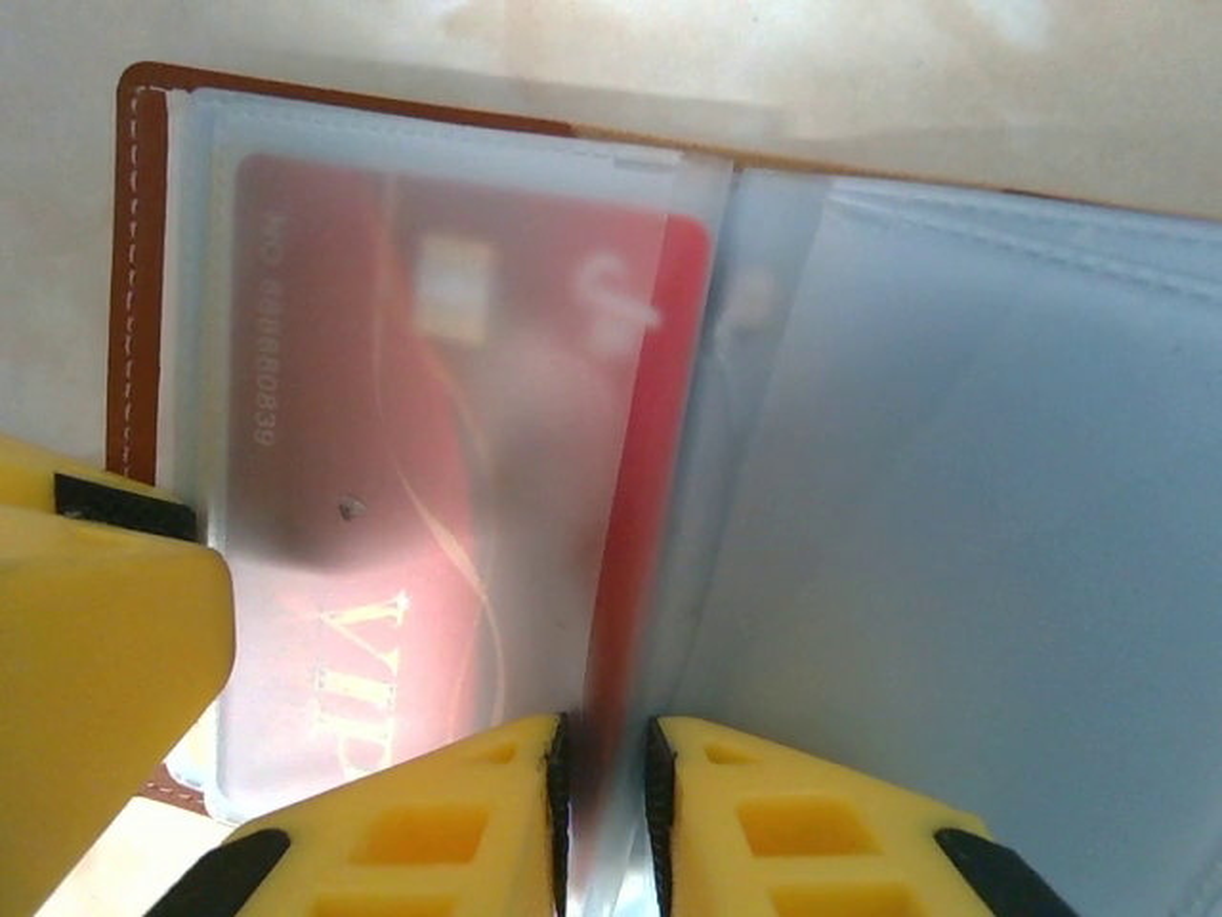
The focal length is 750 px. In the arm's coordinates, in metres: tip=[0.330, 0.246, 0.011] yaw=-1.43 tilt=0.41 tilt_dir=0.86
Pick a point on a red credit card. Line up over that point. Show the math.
Red credit card: at (451, 348)
Going straight down, the gripper lands at: (616, 750)
Error right in the image ≈ -0.016 m
Error up in the image ≈ 0.049 m
Image right, in the arm's axes = (cos(yaw), sin(yaw)) = (cos(-1.43), sin(-1.43)) = (0.140, -0.990)
Image up, in the arm's axes = (-sin(yaw), cos(yaw)) = (0.990, 0.140)
Move = error right × image right + error up × image up = -0.016 × (0.140, -0.990) + 0.049 × (0.990, 0.140) = (0.046, 0.023) m
New position = tip + move = (0.330, 0.246) + (0.046, 0.023) = (0.376, 0.269) m
Length of the move = √(0.046² + 0.023²) = 0.051 m
Already lined up (within 0.02 m)? 0.051 ≥ 0.02, so no
